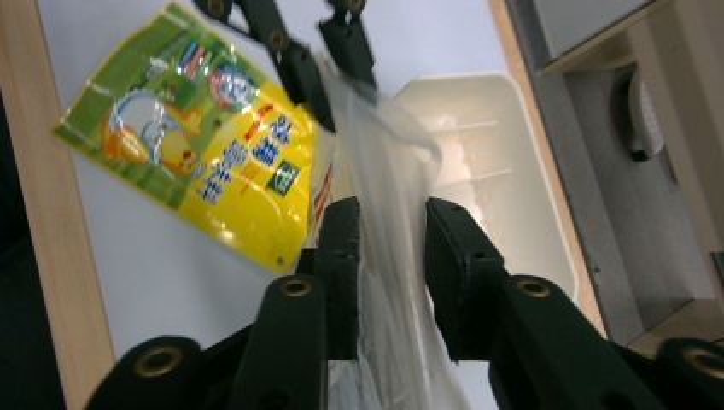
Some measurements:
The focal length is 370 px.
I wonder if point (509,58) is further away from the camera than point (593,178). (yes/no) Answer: no
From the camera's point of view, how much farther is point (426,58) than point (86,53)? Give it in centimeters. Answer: roughly 15.0 centimetres
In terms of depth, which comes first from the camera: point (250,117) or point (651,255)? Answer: point (250,117)
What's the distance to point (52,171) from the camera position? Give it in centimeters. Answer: roughly 28.0 centimetres
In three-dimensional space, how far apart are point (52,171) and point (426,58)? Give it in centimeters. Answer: roughly 38.4 centimetres
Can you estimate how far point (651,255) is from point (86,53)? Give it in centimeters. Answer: roughly 200.5 centimetres
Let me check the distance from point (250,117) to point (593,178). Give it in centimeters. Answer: roughly 160.6 centimetres
